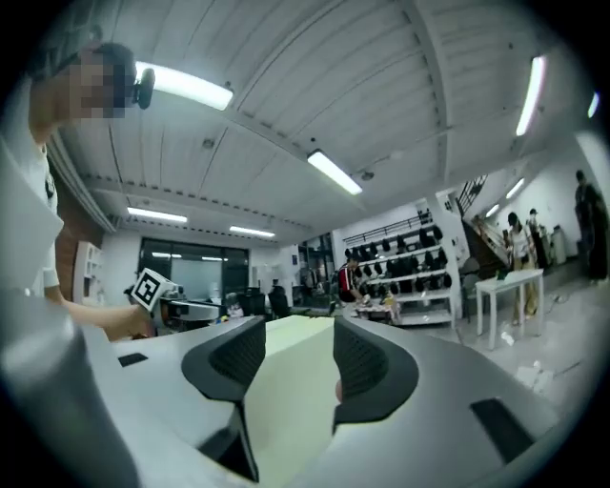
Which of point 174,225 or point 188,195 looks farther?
point 174,225

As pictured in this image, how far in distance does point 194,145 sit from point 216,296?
4283 millimetres

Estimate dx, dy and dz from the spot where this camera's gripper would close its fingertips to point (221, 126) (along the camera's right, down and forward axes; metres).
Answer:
(-0.921, -1.434, 1.162)

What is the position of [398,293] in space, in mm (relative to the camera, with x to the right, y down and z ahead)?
(1946, 966, 2480)

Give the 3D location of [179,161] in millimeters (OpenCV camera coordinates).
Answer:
(-1782, -1221, 1560)

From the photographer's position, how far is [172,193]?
2.127 metres

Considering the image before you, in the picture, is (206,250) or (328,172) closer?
(328,172)

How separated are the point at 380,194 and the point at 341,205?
996 mm

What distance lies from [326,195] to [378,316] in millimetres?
2689

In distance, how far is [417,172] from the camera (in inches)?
89.12

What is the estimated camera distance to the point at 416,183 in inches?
103.81

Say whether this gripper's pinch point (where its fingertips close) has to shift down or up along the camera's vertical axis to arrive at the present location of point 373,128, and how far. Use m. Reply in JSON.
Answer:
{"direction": "up", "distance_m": 1.586}

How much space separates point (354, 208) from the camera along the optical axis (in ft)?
12.195

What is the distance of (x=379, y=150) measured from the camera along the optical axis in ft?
6.026

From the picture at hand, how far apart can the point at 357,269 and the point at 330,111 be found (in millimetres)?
2823

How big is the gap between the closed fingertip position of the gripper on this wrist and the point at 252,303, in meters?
2.548

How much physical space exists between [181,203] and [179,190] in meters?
0.259

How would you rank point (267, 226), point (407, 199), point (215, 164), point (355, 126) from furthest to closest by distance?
point (267, 226)
point (407, 199)
point (215, 164)
point (355, 126)

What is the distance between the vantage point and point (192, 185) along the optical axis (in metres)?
2.097

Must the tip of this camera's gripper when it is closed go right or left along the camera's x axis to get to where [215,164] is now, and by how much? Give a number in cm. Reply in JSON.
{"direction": "left", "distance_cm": 127.2}

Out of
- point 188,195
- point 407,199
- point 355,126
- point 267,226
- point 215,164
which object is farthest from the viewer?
point 267,226

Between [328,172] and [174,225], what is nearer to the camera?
[328,172]

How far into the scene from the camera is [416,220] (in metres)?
7.204

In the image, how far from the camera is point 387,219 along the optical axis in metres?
8.012

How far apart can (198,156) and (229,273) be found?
3952 mm

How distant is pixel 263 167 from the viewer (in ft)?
6.757

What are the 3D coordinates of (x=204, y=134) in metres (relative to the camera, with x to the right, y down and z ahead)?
(-1.184, -1.345, 1.308)
